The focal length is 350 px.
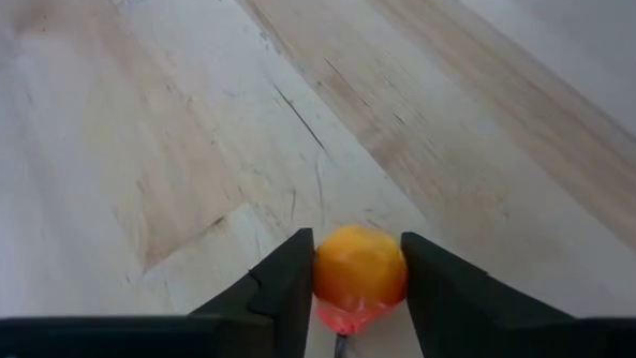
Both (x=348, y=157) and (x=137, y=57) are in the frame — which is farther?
(x=137, y=57)

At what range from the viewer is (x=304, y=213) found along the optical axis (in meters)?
0.123

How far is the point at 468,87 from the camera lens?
13.2cm

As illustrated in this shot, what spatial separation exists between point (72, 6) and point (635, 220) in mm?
248

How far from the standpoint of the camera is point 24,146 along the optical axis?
145 mm

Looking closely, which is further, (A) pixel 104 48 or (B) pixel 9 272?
(A) pixel 104 48

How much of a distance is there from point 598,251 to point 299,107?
114 millimetres

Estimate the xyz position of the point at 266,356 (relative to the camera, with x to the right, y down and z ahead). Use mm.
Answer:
(-8, 28, 55)

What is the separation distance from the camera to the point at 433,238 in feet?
0.379

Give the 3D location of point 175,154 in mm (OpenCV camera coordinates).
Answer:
(-55, -9, 136)

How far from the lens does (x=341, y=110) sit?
0.442 ft

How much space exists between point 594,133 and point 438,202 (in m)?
0.062

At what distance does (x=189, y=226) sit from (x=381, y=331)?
7.6 cm

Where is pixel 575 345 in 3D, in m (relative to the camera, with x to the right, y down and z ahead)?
(0.031, 0.020, 0.040)

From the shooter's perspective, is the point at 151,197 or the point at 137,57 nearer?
the point at 151,197

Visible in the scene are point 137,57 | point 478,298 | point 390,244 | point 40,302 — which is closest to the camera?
point 478,298

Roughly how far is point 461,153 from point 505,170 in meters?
0.016

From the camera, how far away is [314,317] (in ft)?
0.366

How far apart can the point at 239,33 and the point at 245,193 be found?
7.3 cm

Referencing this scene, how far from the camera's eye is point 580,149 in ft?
0.393

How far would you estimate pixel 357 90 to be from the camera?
0.137 meters

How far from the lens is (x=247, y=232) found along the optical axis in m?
0.123

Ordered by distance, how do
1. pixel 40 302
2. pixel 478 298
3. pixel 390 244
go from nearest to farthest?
pixel 478 298
pixel 390 244
pixel 40 302
